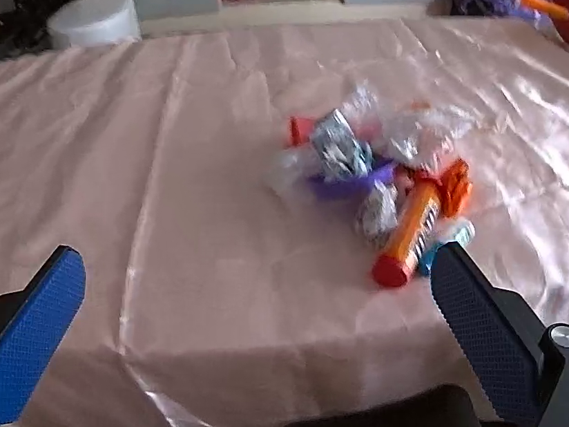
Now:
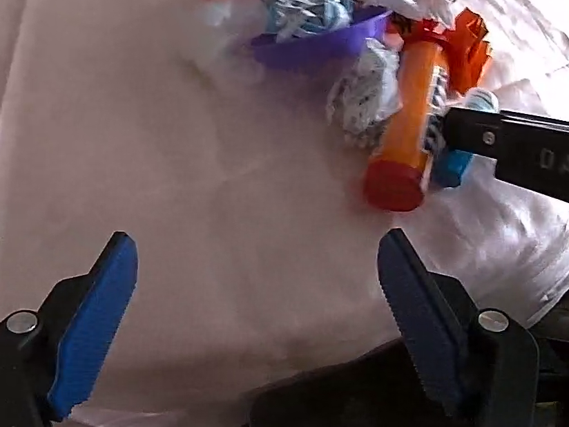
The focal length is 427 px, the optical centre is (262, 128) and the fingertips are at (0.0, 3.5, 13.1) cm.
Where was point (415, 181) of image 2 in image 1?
[404, 270]
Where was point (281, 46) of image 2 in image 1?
[327, 185]
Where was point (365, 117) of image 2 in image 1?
[374, 229]
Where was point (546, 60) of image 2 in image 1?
[525, 189]
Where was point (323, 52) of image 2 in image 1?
[352, 189]
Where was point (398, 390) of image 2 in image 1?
out of view
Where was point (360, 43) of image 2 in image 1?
[372, 184]
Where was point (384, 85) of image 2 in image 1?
[383, 209]
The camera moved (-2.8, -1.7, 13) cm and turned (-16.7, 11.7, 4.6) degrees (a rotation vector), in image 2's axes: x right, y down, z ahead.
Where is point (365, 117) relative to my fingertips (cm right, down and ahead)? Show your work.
In image 1: (374, 229)
Lens distortion: small
Without the rotation = (374, 229) rotated by (16.7, -11.7, -4.6) degrees = (285, 96)
Parallax in x = 285 − 365 = -80 px
Pixels from centre = 285 − 262 = 23 px
Depth = (focal length × move right − pixels from centre × move ahead) ÷ parallax = (427 × (-2.8) − 23 × 13) ÷ (-80) = (-1195.6 − 299) ÷ (-80) = -1494.6 ÷ (-80) = 18.7 cm
Right of the camera ≈ 4.7 cm
Down from the camera ≈ -0.5 cm
From the fingertips = (right, down, depth) − fingertips = (4.7, -0.5, 18.7) − (0.0, 3.5, 13.1) = (4.7, -4.0, 5.6) cm
Is that point where the fingertips would close? no
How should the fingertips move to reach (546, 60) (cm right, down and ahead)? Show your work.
In image 1: (525, 189)
Lens distortion: large, but it mostly cancels out here
Without the rotation = (525, 189) rotated by (16.7, -11.7, -4.6) degrees = (417, 47)
Parallax in x = 417 − 546 = -129 px
Pixels from centre = 417 − 262 = 155 px
Depth = (focal length × move right − pixels from centre × move ahead) ÷ parallax = (427 × (-2.8) − 155 × 13) ÷ (-129) = (-1195.6 − 2015) ÷ (-129) = -3210.6 ÷ (-129) = 24.9 cm
Right of the camera ≈ 20.0 cm
Down from the camera ≈ -4.8 cm
From the fingertips = (right, down, depth) − fingertips = (20.0, -4.8, 24.9) − (0.0, 3.5, 13.1) = (20.0, -8.3, 11.8) cm
Is that point where the fingertips would close? no
